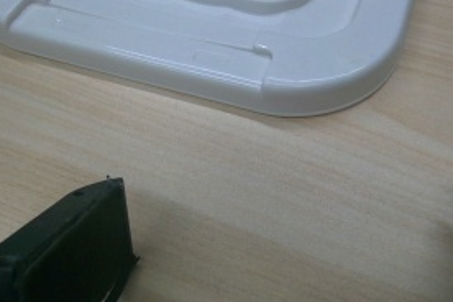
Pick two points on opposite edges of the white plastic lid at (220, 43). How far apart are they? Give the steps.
Physical size ≈ 13.9 cm
Endpoints: (5, 43), (401, 43)
Apparent size = 401 − 5 = 396 px
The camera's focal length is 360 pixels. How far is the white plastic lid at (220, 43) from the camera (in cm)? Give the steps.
Distance = focal length × physical size ÷ apparent size = 360 × 13.9 ÷ 396 = 12.6 cm
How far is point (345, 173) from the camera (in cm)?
10.8
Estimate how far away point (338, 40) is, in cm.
11.6
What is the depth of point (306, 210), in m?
0.102
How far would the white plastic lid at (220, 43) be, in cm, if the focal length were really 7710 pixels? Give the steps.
Distance = focal length × physical size ÷ apparent size = 7710 × 13.9 ÷ 396 = 270.6 cm
